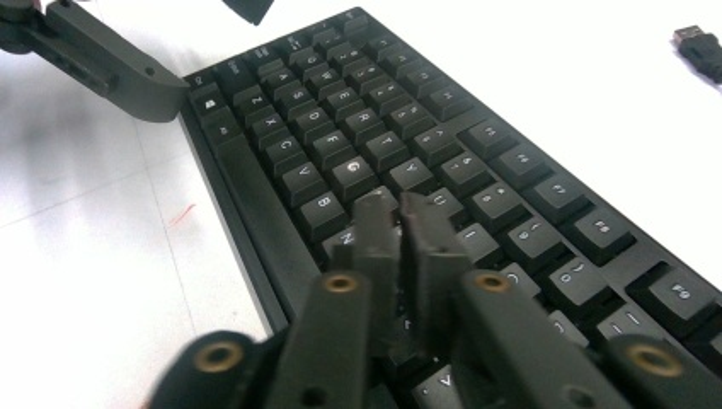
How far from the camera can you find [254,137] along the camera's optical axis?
6.80 inches

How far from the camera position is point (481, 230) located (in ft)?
0.43

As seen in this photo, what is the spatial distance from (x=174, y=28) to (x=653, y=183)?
1.023ft

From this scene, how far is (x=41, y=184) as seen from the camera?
0.19m

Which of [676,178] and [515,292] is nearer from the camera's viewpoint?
[515,292]

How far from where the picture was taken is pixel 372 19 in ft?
0.74

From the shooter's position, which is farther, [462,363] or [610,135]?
[610,135]

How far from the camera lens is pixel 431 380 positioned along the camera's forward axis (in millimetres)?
105

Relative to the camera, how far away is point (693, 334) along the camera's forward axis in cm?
10.8

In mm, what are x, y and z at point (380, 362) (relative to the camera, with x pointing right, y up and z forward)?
(5, -43, 100)

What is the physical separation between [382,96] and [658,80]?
158mm

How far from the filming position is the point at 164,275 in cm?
15.4

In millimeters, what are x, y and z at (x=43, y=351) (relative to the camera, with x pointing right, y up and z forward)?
(-119, -55, 138)

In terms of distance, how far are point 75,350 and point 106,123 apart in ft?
0.43

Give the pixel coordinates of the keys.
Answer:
(443,205)

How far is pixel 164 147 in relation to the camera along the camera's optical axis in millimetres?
198

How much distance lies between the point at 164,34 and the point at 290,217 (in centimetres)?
20.8

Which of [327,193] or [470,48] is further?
[470,48]
